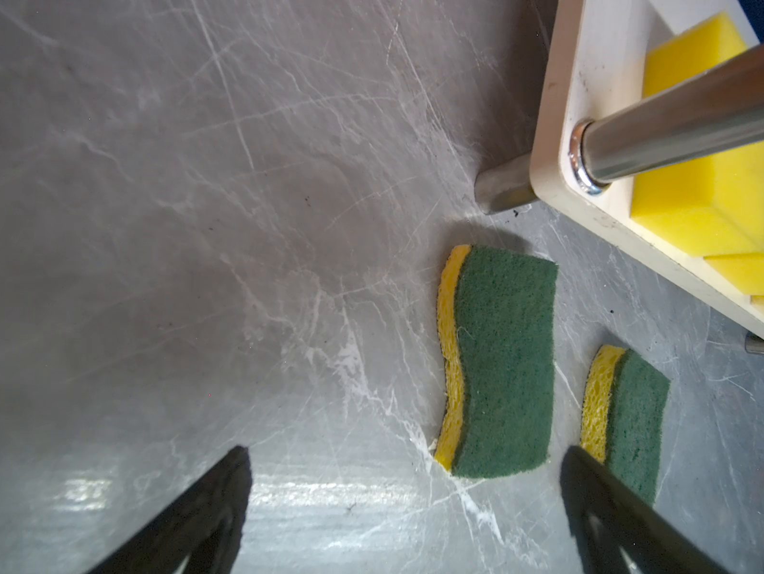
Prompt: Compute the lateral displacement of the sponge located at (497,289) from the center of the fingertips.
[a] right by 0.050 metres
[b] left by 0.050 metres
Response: a

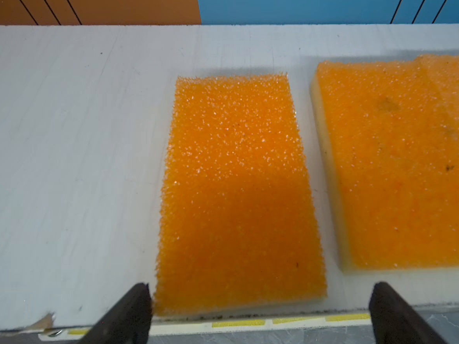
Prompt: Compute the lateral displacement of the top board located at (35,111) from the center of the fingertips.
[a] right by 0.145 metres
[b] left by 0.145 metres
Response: b

